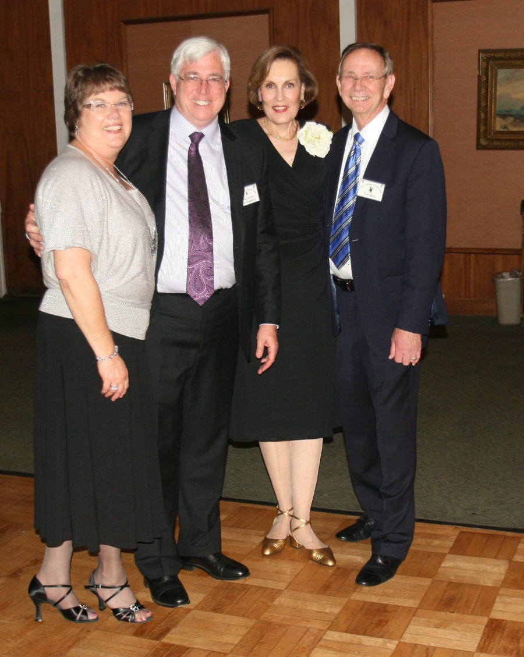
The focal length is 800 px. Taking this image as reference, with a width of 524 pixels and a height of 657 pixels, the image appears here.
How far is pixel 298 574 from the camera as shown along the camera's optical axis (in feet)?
9.63

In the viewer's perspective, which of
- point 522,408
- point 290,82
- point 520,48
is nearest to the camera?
point 290,82

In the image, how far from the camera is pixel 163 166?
8.59ft

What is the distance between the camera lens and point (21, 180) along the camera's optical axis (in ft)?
30.2

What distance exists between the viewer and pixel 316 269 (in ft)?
9.73

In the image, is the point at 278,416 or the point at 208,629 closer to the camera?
the point at 208,629

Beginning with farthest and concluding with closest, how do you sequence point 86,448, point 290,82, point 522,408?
point 522,408 > point 290,82 > point 86,448

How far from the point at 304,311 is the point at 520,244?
5.22 m

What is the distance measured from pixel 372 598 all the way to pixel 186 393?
0.95 m

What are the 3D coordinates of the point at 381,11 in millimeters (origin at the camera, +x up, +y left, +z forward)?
(3018, -1133, 7594)

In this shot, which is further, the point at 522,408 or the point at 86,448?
the point at 522,408

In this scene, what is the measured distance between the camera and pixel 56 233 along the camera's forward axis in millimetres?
2244

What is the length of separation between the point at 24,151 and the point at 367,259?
23.8ft

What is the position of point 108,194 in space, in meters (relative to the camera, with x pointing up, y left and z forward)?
(0.39, 0.45, 2.32)

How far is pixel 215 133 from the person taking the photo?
2715 mm

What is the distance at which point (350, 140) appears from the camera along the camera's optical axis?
2922 mm

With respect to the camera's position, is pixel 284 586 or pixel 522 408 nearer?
pixel 284 586

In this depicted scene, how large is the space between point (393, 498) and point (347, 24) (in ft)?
19.7

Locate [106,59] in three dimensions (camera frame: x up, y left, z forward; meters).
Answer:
(2.90, 1.67, 8.61)

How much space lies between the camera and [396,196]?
8.88ft

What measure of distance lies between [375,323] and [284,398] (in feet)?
1.59

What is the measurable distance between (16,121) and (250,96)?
22.6 ft

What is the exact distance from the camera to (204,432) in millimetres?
2867
